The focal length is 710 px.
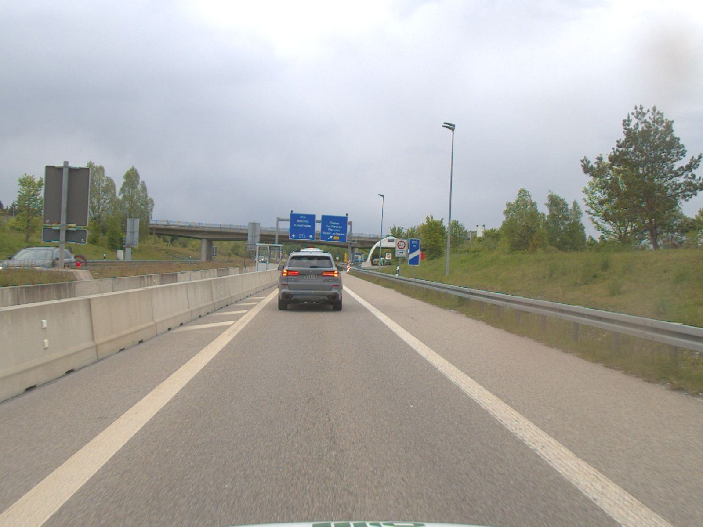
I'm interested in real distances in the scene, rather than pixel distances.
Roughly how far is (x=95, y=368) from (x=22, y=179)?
7043cm

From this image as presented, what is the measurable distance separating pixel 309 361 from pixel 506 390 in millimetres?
3410

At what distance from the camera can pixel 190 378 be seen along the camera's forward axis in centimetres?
908

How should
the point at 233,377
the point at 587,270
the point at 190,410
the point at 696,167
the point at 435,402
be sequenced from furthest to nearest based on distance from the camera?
the point at 696,167 → the point at 587,270 → the point at 233,377 → the point at 435,402 → the point at 190,410

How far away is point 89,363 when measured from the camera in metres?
9.84

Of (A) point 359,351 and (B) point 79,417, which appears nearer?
(B) point 79,417

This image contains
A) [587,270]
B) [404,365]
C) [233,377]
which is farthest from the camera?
[587,270]

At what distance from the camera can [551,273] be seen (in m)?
32.5

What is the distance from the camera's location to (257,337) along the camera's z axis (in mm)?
14076

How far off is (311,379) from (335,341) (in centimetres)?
452

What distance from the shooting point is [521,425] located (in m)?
6.78

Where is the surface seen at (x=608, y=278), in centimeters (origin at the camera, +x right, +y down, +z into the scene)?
(972, 53, 2710)

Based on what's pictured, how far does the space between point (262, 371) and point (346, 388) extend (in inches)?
63.7

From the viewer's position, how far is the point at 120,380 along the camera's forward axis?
8.73 metres

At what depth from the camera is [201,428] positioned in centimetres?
637

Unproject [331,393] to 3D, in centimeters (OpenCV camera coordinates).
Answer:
(-24, 144, 826)

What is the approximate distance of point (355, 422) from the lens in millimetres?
6765

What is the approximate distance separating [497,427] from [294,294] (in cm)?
1427

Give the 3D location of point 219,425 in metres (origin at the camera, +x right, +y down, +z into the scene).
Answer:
(-1.24, 1.45, 6.63)

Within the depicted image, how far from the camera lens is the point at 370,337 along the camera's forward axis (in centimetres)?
1454

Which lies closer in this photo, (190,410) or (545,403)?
(190,410)

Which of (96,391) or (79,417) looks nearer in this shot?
(79,417)

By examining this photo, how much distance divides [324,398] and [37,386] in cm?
330
